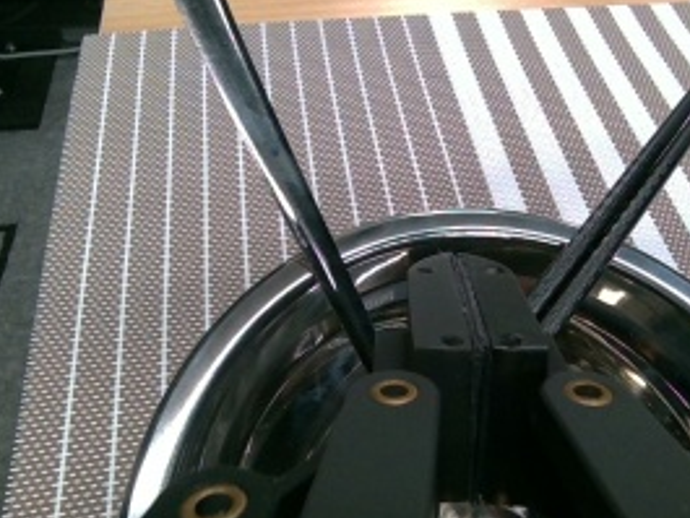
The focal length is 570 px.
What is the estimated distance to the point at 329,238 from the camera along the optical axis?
114mm

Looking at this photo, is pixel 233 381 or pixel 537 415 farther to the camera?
pixel 233 381

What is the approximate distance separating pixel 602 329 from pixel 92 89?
216 mm

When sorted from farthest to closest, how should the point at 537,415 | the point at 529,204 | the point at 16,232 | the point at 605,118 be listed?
the point at 16,232
the point at 605,118
the point at 529,204
the point at 537,415

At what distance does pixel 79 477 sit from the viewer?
0.157m

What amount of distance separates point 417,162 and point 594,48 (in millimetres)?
113

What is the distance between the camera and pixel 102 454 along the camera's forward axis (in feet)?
0.526

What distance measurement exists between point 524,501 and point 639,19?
0.267 m

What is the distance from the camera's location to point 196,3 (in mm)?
121

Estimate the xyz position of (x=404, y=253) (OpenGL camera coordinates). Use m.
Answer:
(0.013, 0.001, -0.119)

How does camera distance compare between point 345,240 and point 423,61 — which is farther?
point 423,61

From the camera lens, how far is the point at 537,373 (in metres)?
0.075

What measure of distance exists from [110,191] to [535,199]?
0.153 meters

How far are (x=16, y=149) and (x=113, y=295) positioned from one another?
113.2cm

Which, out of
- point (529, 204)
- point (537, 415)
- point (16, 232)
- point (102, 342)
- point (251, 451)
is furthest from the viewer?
point (16, 232)

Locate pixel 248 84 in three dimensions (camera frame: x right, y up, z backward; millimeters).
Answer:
(-20, 36, -121)

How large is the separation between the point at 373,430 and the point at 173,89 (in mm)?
210

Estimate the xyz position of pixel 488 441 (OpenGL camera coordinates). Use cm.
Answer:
(2.0, -2.6, -7.8)

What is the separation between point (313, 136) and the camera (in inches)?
8.80

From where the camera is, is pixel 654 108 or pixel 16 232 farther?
pixel 16 232

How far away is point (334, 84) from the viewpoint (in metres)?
0.240

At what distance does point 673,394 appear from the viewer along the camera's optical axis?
0.375 ft

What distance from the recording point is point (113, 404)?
168 millimetres
